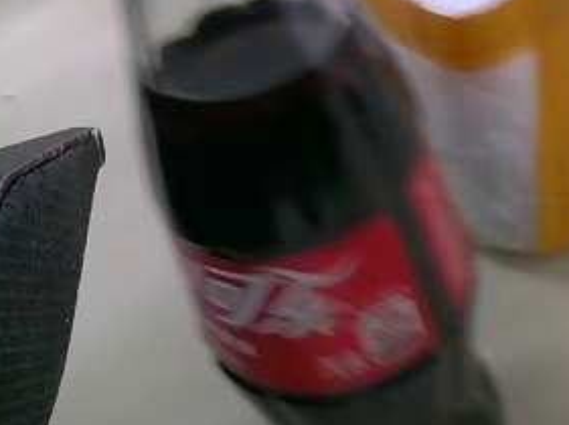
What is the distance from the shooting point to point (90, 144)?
0.100m

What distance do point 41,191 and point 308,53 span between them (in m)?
0.048

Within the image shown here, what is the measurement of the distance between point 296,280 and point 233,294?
12mm

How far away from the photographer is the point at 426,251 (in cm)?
13.8

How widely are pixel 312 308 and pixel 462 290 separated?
0.106 feet

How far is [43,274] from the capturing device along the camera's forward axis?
0.270ft

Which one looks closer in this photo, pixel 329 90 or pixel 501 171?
pixel 329 90

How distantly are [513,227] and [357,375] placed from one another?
0.317 feet

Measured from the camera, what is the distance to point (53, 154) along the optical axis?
0.088 meters

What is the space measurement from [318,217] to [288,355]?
0.098ft

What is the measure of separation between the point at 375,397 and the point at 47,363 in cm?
7.9

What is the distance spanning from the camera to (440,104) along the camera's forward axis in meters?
0.192

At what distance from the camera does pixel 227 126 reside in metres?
0.117

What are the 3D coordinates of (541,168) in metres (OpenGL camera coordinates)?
(0.065, 0.011, -0.203)

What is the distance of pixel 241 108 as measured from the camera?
0.379 ft

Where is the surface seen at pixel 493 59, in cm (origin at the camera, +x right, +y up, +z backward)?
(4.6, 3.3, -17.3)

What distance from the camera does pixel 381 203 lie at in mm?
128

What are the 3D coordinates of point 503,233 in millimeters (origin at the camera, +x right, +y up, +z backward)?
(61, -6, -228)

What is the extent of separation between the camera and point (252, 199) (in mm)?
123
